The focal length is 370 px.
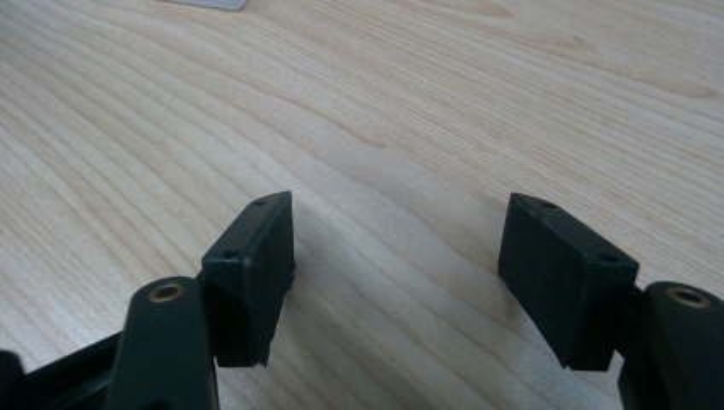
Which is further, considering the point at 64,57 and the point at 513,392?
the point at 64,57

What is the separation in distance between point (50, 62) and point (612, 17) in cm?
24.0

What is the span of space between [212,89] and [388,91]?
6.7 cm

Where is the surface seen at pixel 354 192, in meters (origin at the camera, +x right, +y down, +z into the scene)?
(-0.002, -0.004, 0.119)

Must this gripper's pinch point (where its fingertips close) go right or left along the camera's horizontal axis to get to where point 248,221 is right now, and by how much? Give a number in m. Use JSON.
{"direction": "left", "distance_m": 0.032}

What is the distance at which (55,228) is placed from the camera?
0.113 m

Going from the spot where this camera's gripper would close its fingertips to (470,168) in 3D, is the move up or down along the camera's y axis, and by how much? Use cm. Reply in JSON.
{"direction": "up", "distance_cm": 1.9}

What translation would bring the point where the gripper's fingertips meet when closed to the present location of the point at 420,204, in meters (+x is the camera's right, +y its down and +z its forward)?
(0.010, -0.007, 0.004)

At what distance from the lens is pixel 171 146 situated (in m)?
0.129

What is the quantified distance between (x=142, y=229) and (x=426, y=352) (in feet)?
0.296

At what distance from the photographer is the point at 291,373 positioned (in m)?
0.093

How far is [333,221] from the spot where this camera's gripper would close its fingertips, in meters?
0.017

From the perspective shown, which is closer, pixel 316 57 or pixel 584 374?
pixel 584 374

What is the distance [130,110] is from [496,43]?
5.79 inches

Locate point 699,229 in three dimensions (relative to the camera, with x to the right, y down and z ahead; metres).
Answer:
(0.103, 0.008, 0.112)

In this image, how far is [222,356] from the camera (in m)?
0.068

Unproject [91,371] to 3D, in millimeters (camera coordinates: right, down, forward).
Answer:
(-44, 27, 60)

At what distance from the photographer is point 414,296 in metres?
0.102

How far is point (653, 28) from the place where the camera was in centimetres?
16.0

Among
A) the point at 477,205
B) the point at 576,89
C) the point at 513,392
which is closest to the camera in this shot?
the point at 513,392

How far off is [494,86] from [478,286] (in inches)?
3.18

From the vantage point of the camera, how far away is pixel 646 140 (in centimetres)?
12.9

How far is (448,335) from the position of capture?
3.81 inches

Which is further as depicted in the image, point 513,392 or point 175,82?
point 175,82

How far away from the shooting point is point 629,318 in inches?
2.46

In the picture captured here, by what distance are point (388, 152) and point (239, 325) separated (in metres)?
0.078

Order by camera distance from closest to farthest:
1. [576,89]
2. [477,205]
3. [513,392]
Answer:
1. [513,392]
2. [477,205]
3. [576,89]
